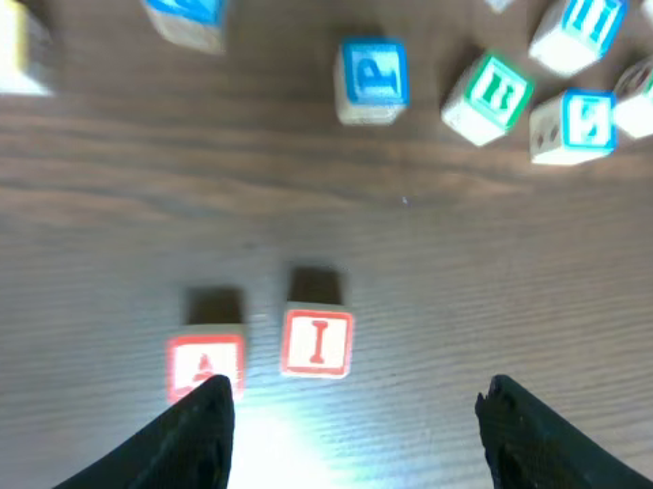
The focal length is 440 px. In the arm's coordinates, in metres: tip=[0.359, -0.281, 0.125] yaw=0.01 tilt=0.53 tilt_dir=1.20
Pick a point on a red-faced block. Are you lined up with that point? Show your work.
Red-faced block: pixel (320, 325)
Going straight down, the gripper lands at: (302, 327)
Offset right in the picture ≈ 0.009 m
Offset up in the picture ≈ 0.000 m
Picture right, in the arm's axes = (cos(yaw), sin(yaw)) = (cos(0.01), sin(0.01)) = (1.000, 0.010)
Picture up, in the arm's axes = (-sin(yaw), cos(yaw)) = (-0.010, 1.000)
Move = offset right × picture right + offset up × picture up = 0.009 × (1.000, 0.010) + 0.000 × (-0.010, 1.000) = (0.009, 0.000) m
Target = tip + move = (0.359, -0.281) + (0.009, 0.000) = (0.368, -0.281) m
Length of the move = √(0.009² + 0.000²) = 0.009 m
Lined up (within 0.02 m)? 0.009 < 0.02, so yes
